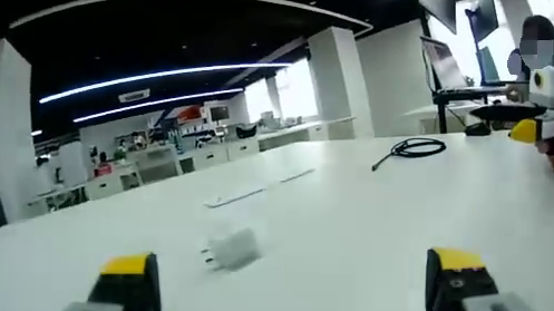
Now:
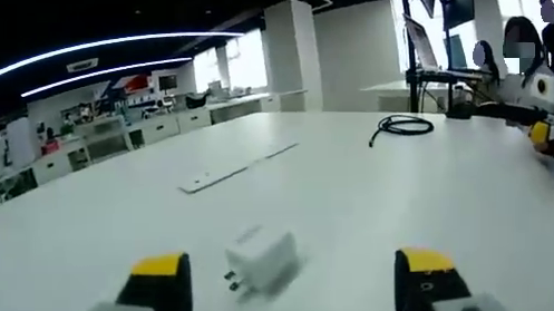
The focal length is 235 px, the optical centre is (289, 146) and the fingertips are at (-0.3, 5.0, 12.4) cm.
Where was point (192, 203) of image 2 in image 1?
[210, 217]
